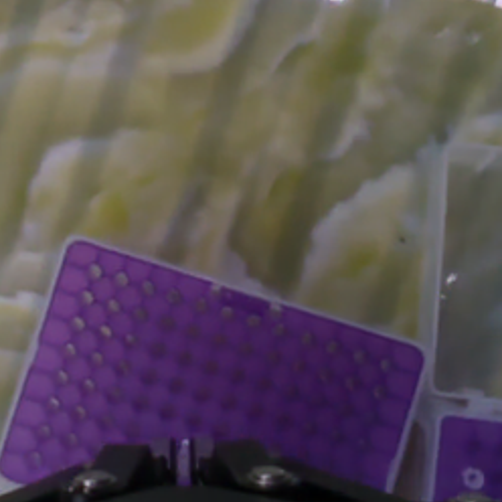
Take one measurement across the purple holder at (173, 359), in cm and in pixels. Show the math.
Real size ≈ 12.2 cm
Edges: (30, 355), (396, 467)
Apparent size = √((396 - 30)² + (467 - 355)²) = 383 px
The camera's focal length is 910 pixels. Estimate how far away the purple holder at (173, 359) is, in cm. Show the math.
Depth = focal length · real size / apparent size = 910 · 12.2 / 383 = 29.0 cm
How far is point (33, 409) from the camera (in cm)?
29.4
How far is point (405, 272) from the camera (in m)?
0.336
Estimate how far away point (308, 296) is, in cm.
33.6
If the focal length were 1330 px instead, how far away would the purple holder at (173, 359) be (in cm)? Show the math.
Depth = focal length · real size / apparent size = 1330 · 12.2 / 383 = 42.4 cm
